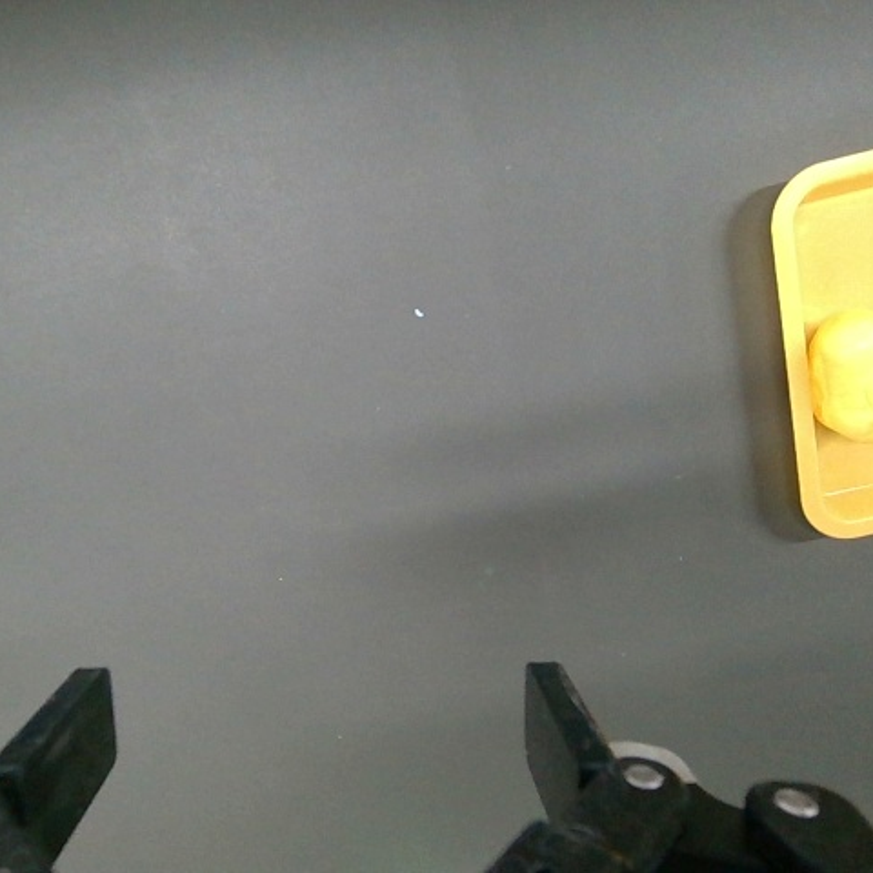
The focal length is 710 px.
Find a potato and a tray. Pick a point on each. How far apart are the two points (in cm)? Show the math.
Potato: at (862, 373), depth ≈ 46.2 cm
Tray: at (799, 202), depth ≈ 46.9 cm
Gap in the image plane ≈ 12.2 cm
Depth gap = 46.9 - 46.2 = 0.7 cm
Distance = sqrt(gap in the image plane^2 + depth gap^2) = sqrt(12.2^2 + 0.7^2) = 12.2 cm
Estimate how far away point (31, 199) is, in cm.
48.7
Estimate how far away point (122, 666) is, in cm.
56.2
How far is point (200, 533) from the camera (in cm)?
53.8
